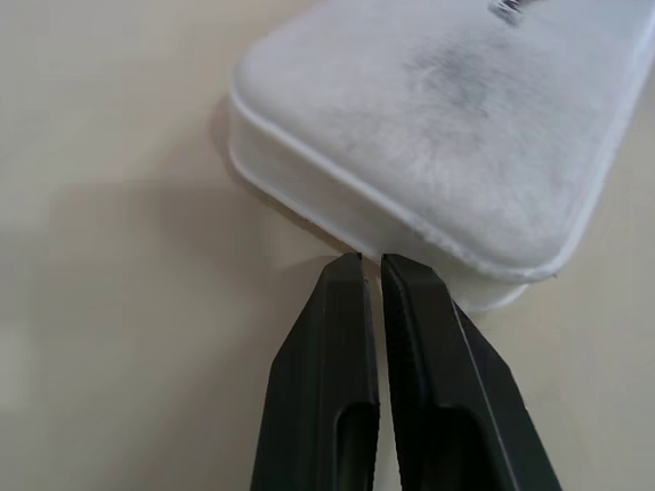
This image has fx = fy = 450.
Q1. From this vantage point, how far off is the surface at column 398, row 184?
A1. 3.3 inches

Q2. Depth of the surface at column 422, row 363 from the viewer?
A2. 2.5 inches

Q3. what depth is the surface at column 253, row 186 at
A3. 4.5 inches

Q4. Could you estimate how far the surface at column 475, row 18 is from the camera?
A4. 4.4 inches

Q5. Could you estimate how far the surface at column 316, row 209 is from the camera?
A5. 4.0 inches

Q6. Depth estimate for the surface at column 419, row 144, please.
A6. 3.5 inches

